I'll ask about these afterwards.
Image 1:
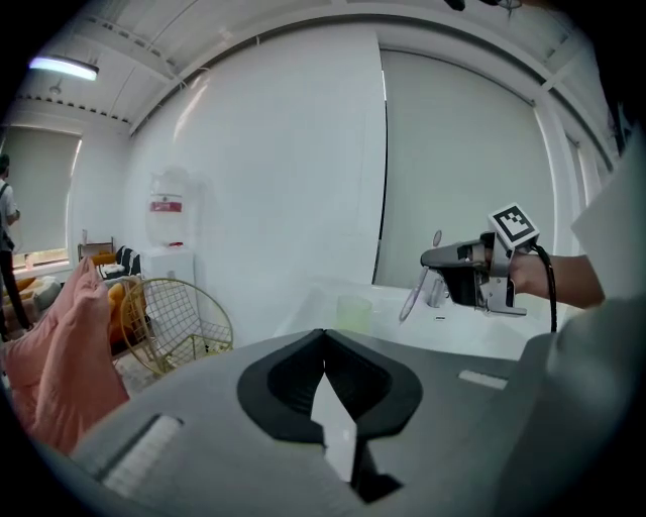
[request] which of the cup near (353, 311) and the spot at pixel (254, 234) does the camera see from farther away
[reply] spot at pixel (254, 234)
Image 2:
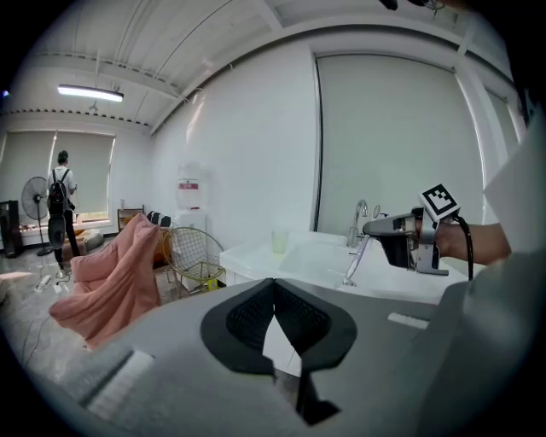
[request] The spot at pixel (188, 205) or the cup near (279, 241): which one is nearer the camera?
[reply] cup near (279, 241)
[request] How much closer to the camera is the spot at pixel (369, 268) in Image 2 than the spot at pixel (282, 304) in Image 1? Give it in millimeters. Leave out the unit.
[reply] 250
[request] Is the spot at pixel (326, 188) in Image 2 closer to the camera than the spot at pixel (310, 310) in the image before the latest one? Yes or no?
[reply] no
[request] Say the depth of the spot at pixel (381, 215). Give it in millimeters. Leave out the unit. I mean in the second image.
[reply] 578
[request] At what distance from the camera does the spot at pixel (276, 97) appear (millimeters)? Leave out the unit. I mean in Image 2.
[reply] 834
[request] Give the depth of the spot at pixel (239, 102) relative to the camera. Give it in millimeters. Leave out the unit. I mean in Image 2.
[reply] 1015
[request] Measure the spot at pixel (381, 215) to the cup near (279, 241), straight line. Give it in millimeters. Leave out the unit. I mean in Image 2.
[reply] 574
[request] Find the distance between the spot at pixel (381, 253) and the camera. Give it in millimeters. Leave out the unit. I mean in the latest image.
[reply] 535
